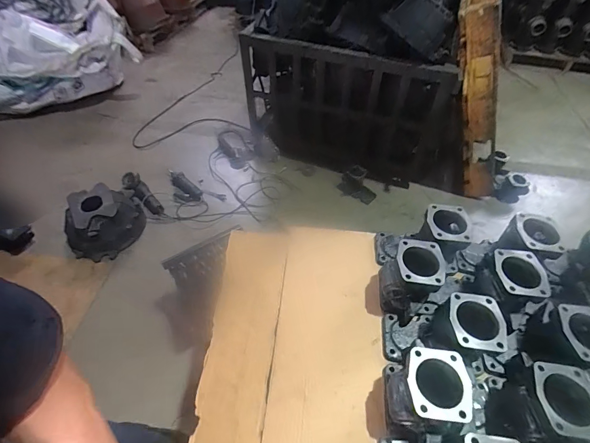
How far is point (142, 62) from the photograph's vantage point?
2.183 metres

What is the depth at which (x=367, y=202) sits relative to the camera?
1749mm

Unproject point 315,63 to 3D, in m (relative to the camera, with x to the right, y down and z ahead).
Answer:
(0.091, -0.719, 1.475)

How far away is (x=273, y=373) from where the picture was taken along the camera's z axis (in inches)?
24.49

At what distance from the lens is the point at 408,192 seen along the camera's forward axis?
1.702 m

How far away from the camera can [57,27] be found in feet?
6.633

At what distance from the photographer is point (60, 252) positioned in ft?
5.178

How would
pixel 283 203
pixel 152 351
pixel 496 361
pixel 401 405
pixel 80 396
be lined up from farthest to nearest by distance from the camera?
pixel 283 203 > pixel 152 351 > pixel 496 361 > pixel 401 405 > pixel 80 396

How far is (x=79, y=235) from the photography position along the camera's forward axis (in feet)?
4.703

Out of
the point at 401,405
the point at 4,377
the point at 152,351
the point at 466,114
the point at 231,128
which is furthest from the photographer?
the point at 231,128

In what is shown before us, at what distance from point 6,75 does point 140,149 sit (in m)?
0.959

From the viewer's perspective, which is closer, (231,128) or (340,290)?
(340,290)

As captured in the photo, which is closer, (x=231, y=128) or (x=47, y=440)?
(x=47, y=440)

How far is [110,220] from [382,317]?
1.289 metres

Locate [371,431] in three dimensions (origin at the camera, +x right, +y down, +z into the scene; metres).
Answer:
(0.133, 0.366, 0.565)

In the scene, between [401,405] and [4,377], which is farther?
[401,405]

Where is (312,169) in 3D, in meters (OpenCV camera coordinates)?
(0.102, -0.298, 1.847)

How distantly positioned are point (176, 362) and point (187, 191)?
87.5 cm

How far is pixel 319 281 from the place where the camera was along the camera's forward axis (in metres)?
0.756

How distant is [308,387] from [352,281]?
248 millimetres

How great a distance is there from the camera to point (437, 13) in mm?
1225

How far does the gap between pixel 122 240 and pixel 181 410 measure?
0.783 m

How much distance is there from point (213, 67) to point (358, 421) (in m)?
2.477
